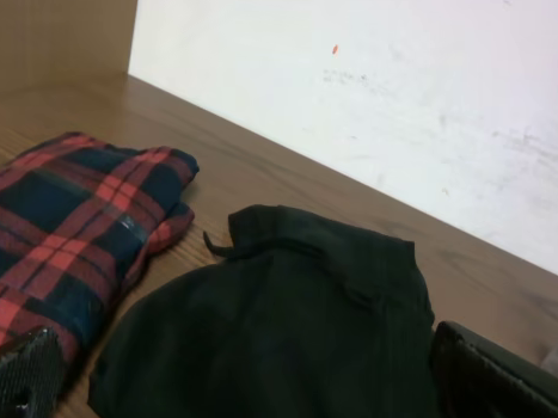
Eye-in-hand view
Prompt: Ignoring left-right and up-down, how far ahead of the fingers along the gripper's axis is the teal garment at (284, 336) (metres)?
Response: Approx. 0.118 metres.

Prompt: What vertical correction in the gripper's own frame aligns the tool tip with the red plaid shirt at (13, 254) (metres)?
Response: Go 0.059 metres down.

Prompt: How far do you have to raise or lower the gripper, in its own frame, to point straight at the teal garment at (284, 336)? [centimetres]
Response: The gripper should go 11.3 centimetres down.

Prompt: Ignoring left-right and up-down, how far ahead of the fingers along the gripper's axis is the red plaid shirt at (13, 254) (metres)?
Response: Approx. 0.130 metres.

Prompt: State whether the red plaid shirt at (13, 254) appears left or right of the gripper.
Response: Left, that's it.

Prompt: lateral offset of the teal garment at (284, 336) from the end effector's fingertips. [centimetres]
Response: Close to 3.1 centimetres to the right.

